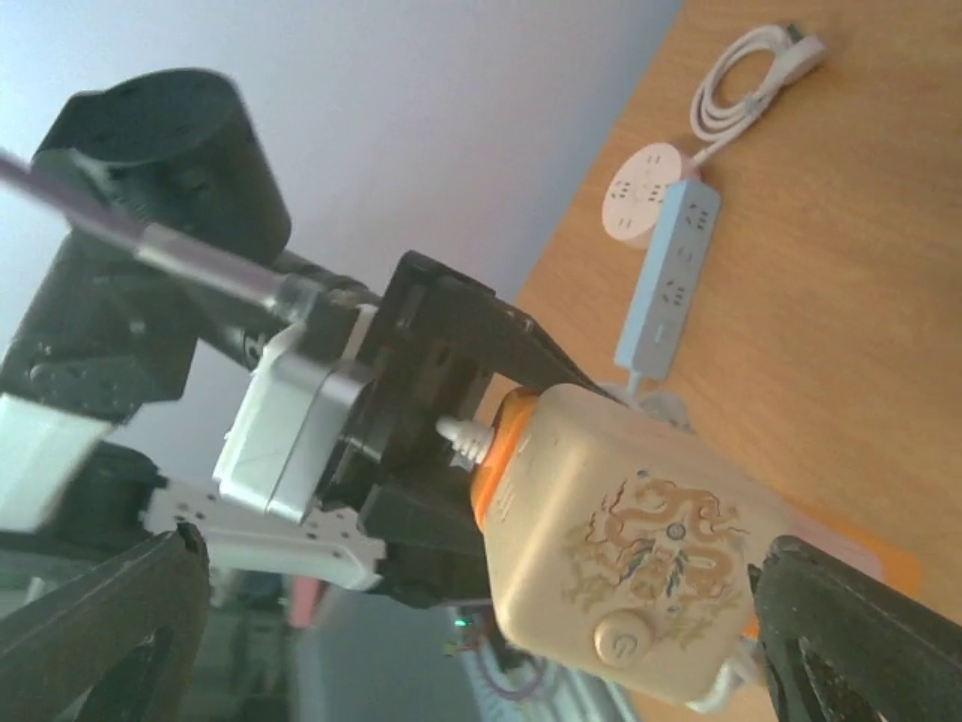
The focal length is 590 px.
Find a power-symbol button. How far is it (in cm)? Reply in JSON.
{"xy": [623, 635], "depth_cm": 13.3}
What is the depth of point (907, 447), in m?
0.342
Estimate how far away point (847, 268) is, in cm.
40.5
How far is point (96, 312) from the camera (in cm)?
24.3
